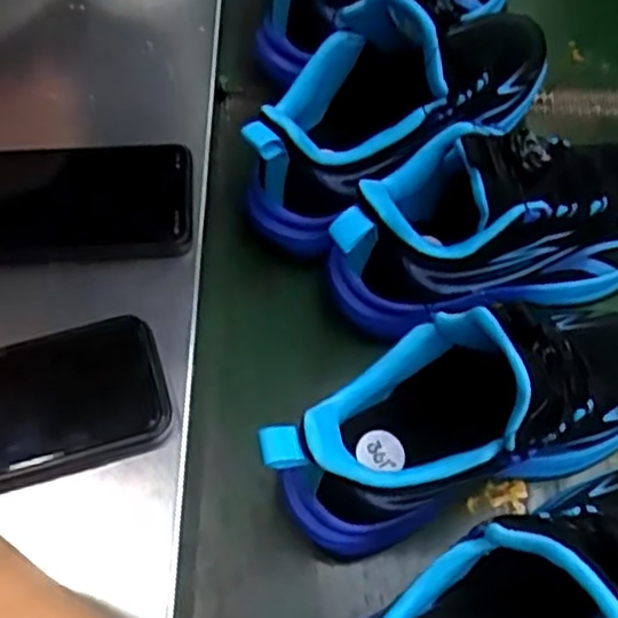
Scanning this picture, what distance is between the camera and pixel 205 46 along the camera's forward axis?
1.910 ft

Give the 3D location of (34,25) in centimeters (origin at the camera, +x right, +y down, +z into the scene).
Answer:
(-21.2, -21.8, 61.7)

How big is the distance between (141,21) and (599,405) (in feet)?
1.455

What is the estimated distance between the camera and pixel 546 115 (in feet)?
1.854

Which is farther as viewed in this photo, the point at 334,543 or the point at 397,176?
the point at 397,176

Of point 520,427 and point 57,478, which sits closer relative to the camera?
point 520,427

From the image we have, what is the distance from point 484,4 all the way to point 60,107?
0.319m

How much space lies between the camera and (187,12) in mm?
599

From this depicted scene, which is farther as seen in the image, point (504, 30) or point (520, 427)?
point (504, 30)

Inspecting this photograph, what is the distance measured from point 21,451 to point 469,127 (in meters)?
0.295

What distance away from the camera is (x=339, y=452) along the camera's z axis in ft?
1.174

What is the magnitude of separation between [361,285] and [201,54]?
234 millimetres

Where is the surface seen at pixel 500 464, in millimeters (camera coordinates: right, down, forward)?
(85, 69, 349)

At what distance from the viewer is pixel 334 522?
1.296ft

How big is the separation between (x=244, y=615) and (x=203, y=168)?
0.288 meters

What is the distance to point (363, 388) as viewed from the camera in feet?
1.265

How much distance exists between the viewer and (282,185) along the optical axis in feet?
1.531

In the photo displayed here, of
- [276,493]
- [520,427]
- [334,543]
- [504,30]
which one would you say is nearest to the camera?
[520,427]

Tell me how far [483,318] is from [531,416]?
0.149 ft

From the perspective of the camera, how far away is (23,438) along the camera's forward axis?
418 mm

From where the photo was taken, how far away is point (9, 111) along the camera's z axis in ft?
1.883

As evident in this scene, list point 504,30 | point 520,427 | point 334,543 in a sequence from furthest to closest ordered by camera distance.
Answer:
point 504,30
point 334,543
point 520,427

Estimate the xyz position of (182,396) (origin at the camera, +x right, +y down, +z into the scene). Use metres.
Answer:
(-0.070, 0.049, 0.438)
